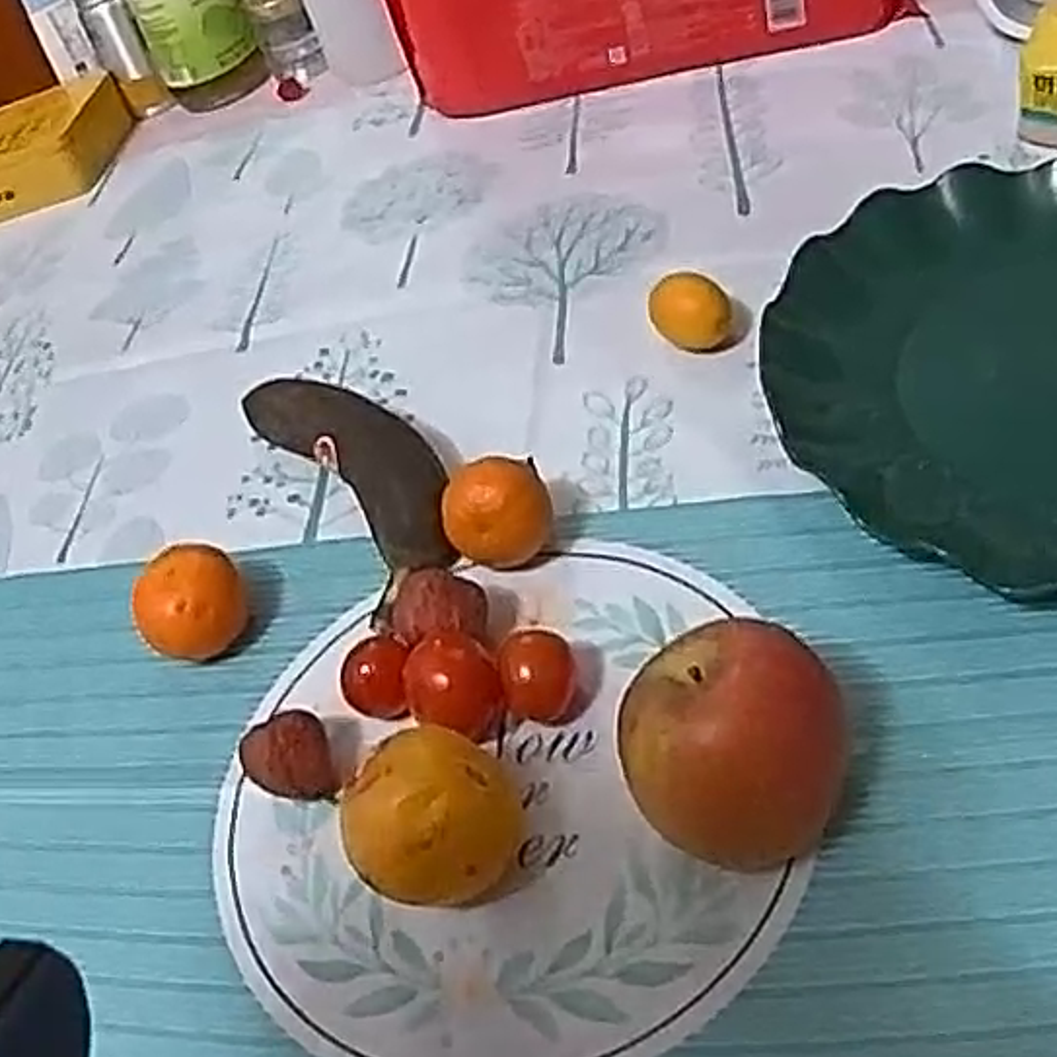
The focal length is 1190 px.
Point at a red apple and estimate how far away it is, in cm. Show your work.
Pixel: (730, 727)
Endpoints: (733, 618), (733, 867)
Size in the image = 867 − 618 = 249 px
Real size ≈ 6.9 cm
Distance = focal length × real size ÷ size in the image = 1190 × 6.9 ÷ 249 = 33.0 cm
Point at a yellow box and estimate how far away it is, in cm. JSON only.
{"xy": [49, 146], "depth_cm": 70.1}
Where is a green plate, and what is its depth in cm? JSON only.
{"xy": [1054, 376], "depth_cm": 42.9}
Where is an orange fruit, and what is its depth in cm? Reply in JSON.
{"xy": [189, 604], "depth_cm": 42.0}
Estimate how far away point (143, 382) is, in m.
0.566
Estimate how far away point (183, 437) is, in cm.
52.9
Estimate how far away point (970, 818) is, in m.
0.337
